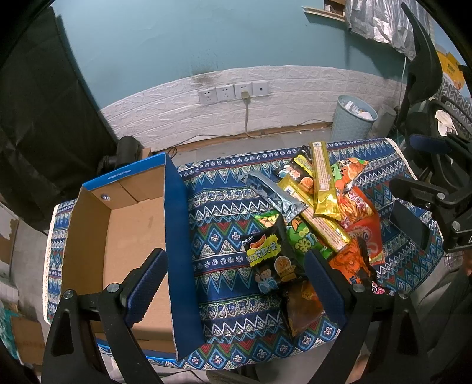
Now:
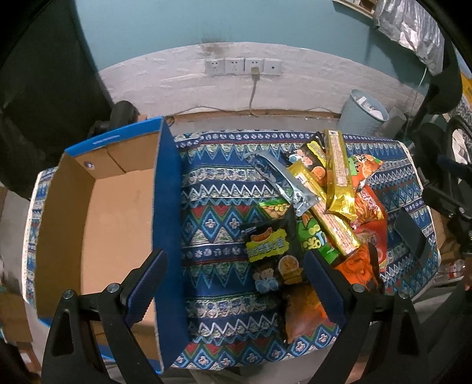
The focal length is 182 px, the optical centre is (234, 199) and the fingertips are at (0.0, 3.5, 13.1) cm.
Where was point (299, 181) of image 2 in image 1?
[288, 193]
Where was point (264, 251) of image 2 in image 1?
[261, 255]
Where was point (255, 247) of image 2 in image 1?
[253, 253]
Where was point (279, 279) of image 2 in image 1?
[277, 278]
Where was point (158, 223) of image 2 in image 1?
[170, 242]
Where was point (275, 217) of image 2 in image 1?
[268, 226]
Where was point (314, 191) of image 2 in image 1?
[301, 200]
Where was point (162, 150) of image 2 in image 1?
[168, 180]
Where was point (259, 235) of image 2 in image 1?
[256, 242]
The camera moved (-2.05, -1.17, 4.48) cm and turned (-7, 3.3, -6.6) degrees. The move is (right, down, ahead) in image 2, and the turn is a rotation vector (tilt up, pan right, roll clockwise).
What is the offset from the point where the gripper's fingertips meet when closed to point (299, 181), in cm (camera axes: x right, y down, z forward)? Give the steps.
Match in image 1: (288, 193)
Lens distortion: too large to triangulate
Depth by eye ≈ 25.7 cm
Right of the camera ≈ 9.7 cm
Down from the camera ≈ -2.6 cm
Offset = (right, down, depth) - fingertips = (9.7, -2.6, 25.7) - (0.0, 3.5, 13.1) = (9.7, -6.1, 12.6) cm
Between the fingers? no
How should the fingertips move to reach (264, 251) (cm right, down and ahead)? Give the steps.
Match in image 1: (261, 255)
Lens distortion: small
Corrected for the turn = (261, 255) rotated by (7, -3.3, 6.6) degrees = (245, 233)
Parallax in x = 245 - 264 = -19 px
Pixels from centre = 245 - 234 = 11 px
Depth = (focal length × move right - pixels from centre × move ahead) / parallax = (182 × (-2.05) - 11 × 4.48) / (-19) = (-373.1 - 49.28) / (-19) = -422.38 / (-19) = 22.2 cm
Right of the camera ≈ 3.7 cm
Down from the camera ≈ 6.6 cm
Offset = (right, down, depth) - fingertips = (3.7, 6.6, 22.2) - (0.0, 3.5, 13.1) = (3.7, 3.1, 9.1) cm
Between the fingers? no
